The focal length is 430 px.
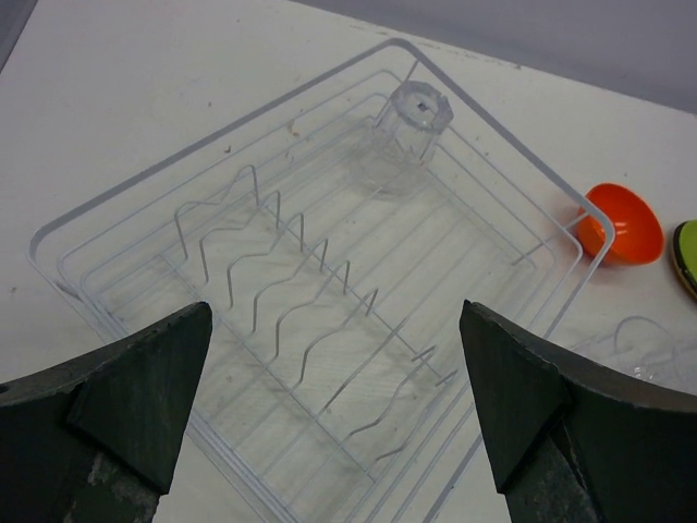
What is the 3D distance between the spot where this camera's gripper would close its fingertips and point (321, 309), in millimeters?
273

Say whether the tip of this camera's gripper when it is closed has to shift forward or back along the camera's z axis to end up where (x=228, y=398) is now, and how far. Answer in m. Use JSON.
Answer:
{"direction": "forward", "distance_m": 0.214}

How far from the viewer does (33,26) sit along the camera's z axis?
0.462 metres

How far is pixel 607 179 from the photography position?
628 millimetres

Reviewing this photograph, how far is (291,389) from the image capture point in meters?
0.379

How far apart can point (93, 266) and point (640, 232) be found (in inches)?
24.58

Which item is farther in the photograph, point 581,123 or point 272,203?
point 581,123

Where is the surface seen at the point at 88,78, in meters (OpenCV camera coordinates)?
(-0.288, -0.201, 0.454)

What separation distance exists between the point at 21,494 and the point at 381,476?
13.38 inches

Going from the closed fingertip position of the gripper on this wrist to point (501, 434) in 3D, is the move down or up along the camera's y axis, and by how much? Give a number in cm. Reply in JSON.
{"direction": "down", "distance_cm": 2.1}

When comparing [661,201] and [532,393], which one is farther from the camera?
[661,201]

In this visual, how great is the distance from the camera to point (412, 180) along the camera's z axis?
0.521 meters

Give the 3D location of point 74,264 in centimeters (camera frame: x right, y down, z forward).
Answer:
(-24.9, -0.1, 37.3)

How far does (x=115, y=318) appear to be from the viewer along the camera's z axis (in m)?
0.363

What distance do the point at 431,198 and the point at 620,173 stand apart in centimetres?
34.0

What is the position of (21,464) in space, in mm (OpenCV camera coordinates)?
(-52, 31, 66)

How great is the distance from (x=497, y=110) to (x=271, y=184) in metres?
0.367

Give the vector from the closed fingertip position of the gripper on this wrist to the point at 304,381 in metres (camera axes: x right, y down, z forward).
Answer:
(-0.038, 0.082, 0.237)

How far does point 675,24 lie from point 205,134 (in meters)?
0.730

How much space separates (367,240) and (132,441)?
0.381m

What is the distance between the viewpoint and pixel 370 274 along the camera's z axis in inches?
17.75

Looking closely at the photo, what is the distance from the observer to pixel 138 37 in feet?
1.627

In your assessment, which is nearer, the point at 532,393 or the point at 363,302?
the point at 532,393

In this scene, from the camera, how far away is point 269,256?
427 mm

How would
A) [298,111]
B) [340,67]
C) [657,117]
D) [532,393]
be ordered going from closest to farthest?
[532,393] < [298,111] < [340,67] < [657,117]

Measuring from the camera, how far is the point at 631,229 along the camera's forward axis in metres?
0.545

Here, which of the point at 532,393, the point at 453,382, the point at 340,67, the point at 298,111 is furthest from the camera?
the point at 340,67
